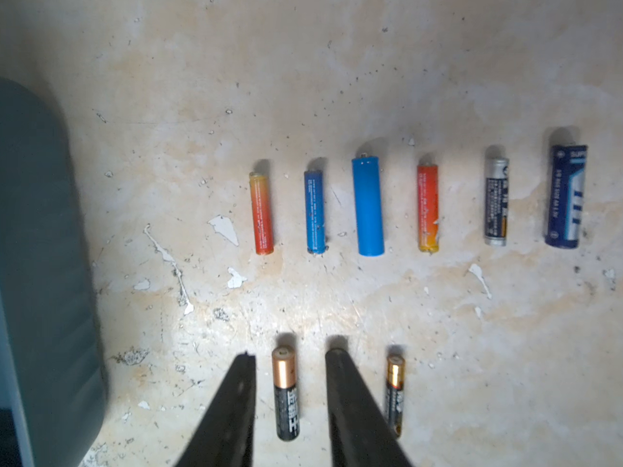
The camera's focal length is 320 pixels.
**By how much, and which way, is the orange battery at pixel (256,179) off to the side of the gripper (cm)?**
It's 1.2 cm left.

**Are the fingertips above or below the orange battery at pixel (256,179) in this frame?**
The fingertips appear below the orange battery at pixel (256,179) in the frame.

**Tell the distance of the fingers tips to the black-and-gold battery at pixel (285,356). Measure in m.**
Looks like 0.098 m.

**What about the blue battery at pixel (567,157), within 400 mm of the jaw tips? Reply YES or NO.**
YES

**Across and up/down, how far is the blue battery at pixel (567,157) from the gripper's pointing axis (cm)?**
Shift 13.9 cm right and 3.1 cm up.

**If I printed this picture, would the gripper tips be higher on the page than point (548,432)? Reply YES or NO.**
YES.

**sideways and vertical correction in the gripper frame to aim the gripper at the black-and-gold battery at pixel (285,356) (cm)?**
Go 0.4 cm right and 7.4 cm down.

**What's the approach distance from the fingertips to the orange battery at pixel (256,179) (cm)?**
About 9.7 cm, forward only.

